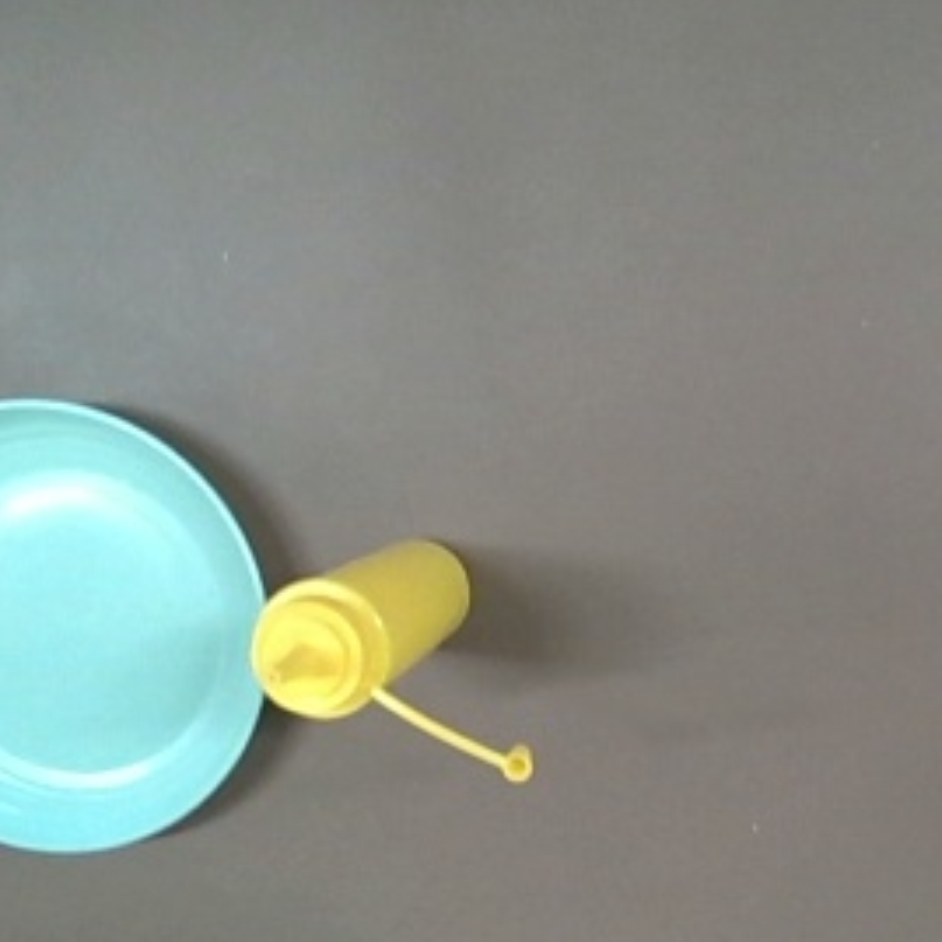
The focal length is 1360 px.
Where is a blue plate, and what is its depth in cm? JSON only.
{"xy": [40, 576], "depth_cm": 59.6}
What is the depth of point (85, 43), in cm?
56.6
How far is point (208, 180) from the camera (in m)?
0.572
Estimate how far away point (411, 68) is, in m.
0.560
